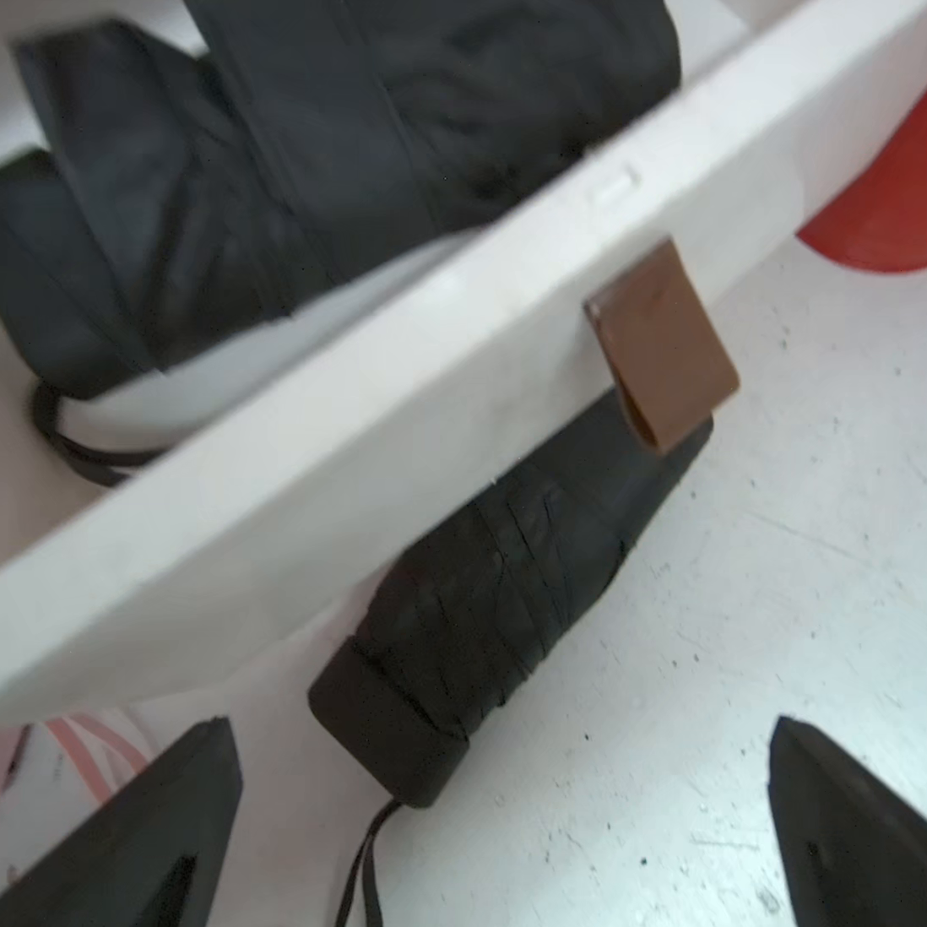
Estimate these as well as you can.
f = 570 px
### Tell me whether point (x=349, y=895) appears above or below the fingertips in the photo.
below

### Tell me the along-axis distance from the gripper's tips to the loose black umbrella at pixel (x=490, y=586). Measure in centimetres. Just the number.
7.9

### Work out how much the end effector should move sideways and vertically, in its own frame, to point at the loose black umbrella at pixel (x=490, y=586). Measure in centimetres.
0.2 left, 3.4 down

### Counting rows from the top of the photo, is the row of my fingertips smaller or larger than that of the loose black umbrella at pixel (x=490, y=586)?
larger

